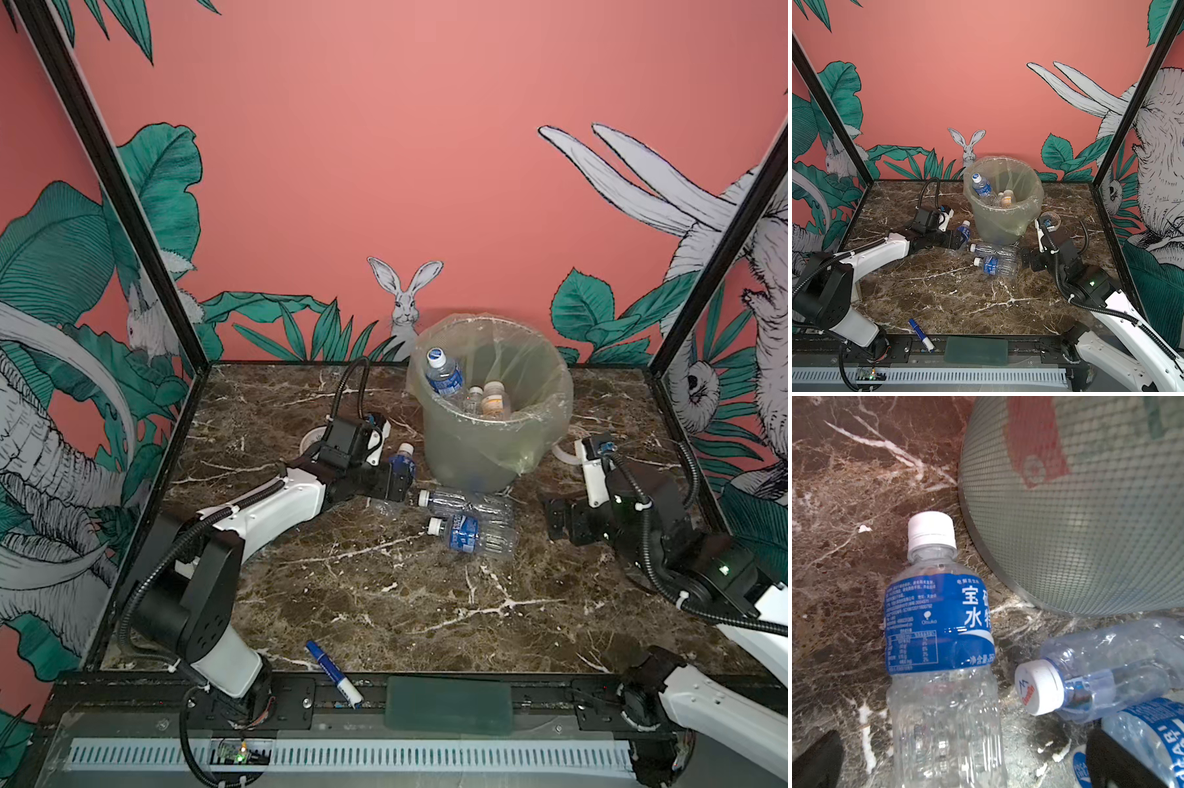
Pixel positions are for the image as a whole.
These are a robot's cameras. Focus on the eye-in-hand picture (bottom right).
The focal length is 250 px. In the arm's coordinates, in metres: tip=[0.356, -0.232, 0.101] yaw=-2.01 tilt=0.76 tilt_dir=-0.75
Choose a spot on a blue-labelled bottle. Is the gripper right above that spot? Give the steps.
Blue-labelled bottle: pixel (941, 632)
Going straight down, the gripper lands at: (942, 726)
Offset right in the picture ≈ -0.003 m
Offset up in the picture ≈ 0.043 m
Picture right, in the arm's axes = (cos(yaw), sin(yaw)) = (cos(-2.01), sin(-2.01)) = (-0.425, -0.905)
Picture up, in the arm's axes = (-sin(yaw), cos(yaw)) = (0.905, -0.425)
Move = offset right · picture right + offset up · picture up = -0.003 · (-0.425, -0.905) + 0.043 · (0.905, -0.425) = (0.040, -0.016) m
Target = tip + move = (0.356, -0.232) + (0.040, -0.016) = (0.396, -0.248) m
Distance to move = √(0.040² + (-0.016)²) = 0.043 m
Lined up (within 0.02 m)? 0.043 ≥ 0.02, so no
